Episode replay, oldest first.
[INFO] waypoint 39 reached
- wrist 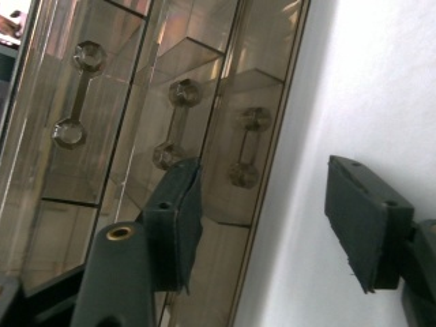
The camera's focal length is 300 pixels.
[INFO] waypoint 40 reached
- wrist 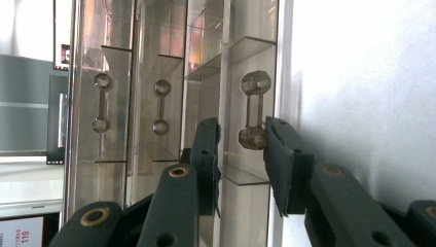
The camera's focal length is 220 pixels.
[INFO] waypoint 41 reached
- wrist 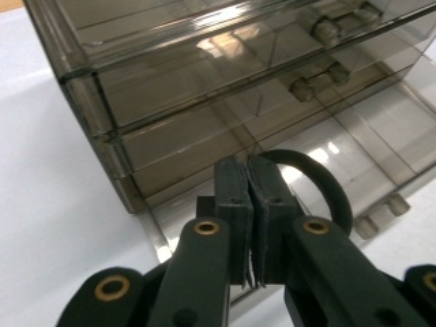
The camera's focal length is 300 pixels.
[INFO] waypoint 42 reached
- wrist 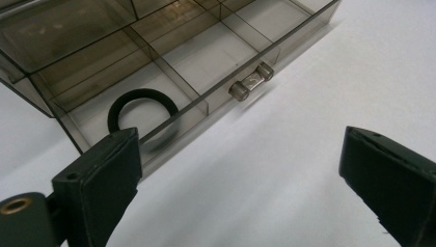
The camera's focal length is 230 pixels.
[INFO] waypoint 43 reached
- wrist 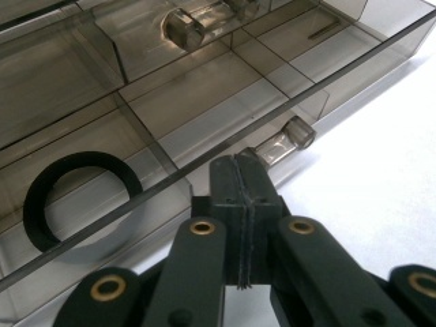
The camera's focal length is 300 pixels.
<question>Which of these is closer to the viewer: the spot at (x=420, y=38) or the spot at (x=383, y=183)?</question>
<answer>The spot at (x=383, y=183).</answer>
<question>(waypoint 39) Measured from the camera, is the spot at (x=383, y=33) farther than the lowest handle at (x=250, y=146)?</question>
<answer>No.</answer>
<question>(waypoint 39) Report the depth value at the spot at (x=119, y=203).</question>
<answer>11.3 cm.</answer>
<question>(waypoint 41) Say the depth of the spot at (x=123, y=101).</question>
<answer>10.2 cm.</answer>
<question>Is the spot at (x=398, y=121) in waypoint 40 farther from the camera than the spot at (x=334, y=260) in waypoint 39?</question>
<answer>No.</answer>
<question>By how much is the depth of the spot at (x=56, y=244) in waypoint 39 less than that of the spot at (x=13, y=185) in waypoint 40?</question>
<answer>107.9 cm.</answer>
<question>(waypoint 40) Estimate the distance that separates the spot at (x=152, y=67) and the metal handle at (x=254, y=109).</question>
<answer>8.3 cm.</answer>
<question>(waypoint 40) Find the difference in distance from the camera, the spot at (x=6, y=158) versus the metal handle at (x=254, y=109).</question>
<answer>155.4 cm.</answer>
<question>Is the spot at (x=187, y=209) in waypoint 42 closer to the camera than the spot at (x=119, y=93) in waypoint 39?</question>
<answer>No.</answer>
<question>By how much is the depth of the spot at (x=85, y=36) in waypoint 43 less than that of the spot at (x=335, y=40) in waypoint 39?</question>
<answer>3.9 cm.</answer>
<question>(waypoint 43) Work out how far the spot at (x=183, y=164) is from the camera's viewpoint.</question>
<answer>13.3 cm.</answer>
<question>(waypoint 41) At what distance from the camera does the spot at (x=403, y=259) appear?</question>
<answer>16.8 cm.</answer>
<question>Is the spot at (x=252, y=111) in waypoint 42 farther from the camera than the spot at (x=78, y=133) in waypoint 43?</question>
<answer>Yes.</answer>
